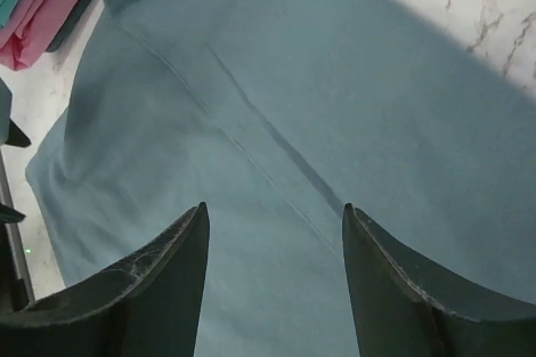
If the goal is to move the gripper toward the cloth at (253, 81), is the correct sideways direction left or right?
Answer:
left
fingertips short of the cloth at (253, 81) after moving the gripper 9.6cm forward?
Answer:
Yes.
